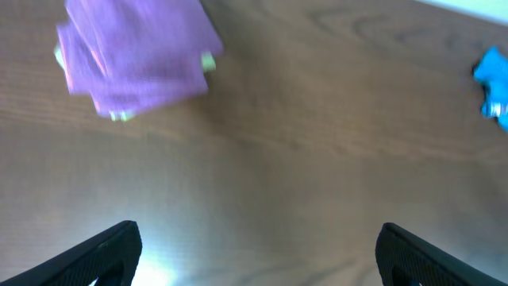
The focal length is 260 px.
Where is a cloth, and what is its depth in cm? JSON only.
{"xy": [140, 46], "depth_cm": 29.3}
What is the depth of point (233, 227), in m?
0.380
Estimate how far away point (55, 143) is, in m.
0.331
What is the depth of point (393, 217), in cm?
46.3
